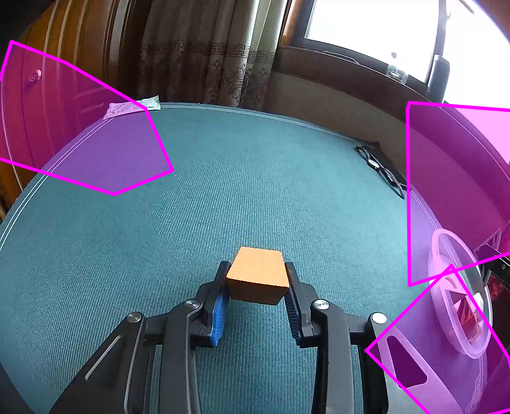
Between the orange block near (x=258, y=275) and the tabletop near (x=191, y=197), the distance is 13 centimeters.
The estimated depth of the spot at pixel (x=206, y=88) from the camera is 60 centimeters.
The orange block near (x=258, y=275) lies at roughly 9 centimeters from the camera.
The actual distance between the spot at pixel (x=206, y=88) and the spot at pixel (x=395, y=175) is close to 67 centimeters.
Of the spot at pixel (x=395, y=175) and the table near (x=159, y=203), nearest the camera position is the table near (x=159, y=203).
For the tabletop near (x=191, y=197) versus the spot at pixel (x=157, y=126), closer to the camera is the tabletop near (x=191, y=197).
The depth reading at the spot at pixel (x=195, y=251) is 16 centimeters.
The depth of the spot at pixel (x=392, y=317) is 14 centimeters.
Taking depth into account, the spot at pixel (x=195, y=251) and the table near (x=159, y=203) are 7 centimeters apart.
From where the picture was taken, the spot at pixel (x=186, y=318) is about 7 centimeters away.
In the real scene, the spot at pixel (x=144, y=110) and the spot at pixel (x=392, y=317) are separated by 57 centimeters, point to point.
